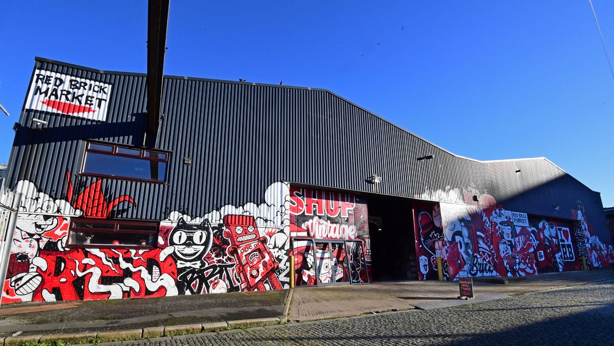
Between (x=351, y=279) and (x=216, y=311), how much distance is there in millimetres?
8072

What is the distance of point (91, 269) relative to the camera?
1037 cm

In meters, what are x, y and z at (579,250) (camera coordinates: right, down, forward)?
(22.88, 6.52, 27.31)

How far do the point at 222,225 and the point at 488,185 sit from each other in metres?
17.6

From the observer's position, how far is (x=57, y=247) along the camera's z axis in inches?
401

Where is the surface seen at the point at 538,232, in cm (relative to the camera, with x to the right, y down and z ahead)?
(1713, 439, 2411)

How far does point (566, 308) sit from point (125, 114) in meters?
15.2

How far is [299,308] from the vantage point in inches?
340

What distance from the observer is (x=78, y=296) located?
10.1 meters

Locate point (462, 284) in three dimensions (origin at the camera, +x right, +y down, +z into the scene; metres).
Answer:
(5.08, 3.64, 10.63)

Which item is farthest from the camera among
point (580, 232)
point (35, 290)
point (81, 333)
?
point (580, 232)

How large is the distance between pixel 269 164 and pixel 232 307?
21.7 feet

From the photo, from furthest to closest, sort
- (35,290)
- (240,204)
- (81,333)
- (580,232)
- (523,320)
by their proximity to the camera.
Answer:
(580,232)
(240,204)
(35,290)
(523,320)
(81,333)

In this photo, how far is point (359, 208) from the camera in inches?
640

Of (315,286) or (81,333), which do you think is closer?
(81,333)

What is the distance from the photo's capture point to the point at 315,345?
5281 millimetres

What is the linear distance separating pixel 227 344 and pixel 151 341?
1.43m

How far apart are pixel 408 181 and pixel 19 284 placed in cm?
1623

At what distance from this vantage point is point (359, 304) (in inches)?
369

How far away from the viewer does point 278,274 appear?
1309 cm

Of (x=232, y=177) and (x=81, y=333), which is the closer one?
(x=81, y=333)

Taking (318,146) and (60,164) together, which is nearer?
(60,164)

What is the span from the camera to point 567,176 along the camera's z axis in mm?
28984
